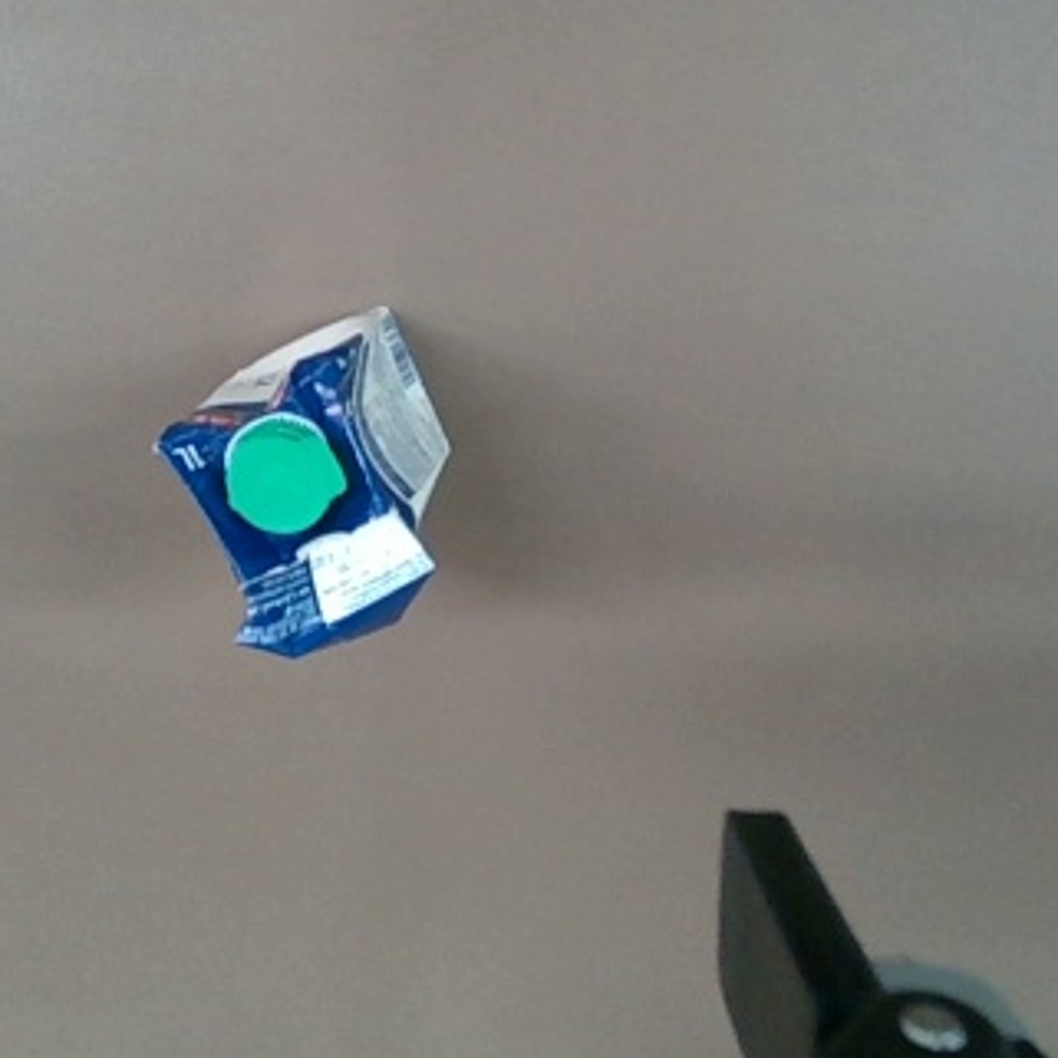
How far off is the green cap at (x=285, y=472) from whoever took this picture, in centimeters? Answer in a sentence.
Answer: Relative to the camera, the green cap at (x=285, y=472) sits at a depth of 38.9 centimeters.
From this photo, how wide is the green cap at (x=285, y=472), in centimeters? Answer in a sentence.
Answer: The real-world width of the green cap at (x=285, y=472) is close to 3.8 centimeters.
